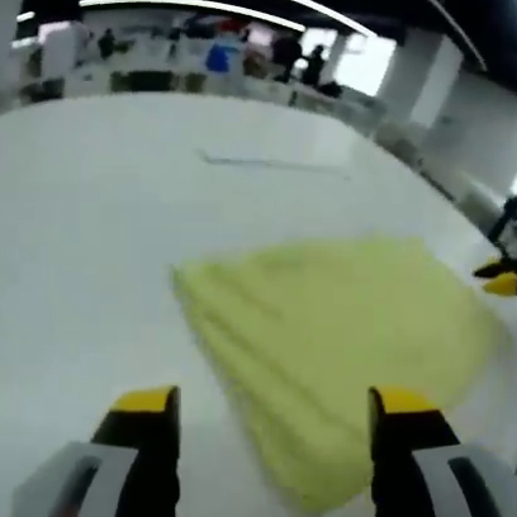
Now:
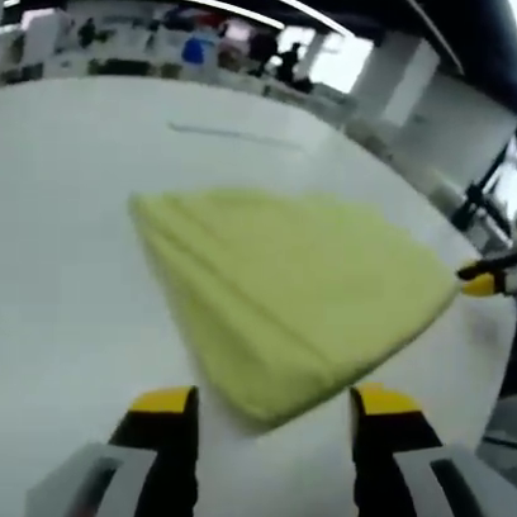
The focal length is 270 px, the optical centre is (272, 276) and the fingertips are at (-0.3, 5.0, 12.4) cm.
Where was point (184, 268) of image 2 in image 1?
[228, 352]
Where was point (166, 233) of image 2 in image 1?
[210, 315]
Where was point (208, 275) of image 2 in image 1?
[250, 357]
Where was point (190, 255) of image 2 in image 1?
[231, 335]
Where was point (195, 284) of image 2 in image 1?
[239, 369]
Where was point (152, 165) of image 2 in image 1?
[187, 216]
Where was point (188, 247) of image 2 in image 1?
[229, 326]
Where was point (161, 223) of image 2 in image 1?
[205, 304]
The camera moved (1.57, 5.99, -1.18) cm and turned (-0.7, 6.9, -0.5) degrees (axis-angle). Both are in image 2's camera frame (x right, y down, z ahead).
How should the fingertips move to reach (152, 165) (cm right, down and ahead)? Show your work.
Match in image 1: (187, 216)
Lens distortion: too large to triangulate
Depth ≈ 27.3 cm
Right of the camera ≈ -13.9 cm
Down from the camera ≈ -12.9 cm
From the fingertips = (right, down, depth) - fingertips = (-13.9, -12.9, 27.3) - (-0.3, 5.0, 12.4) = (-13.6, -17.9, 14.9) cm
Between the fingers? no
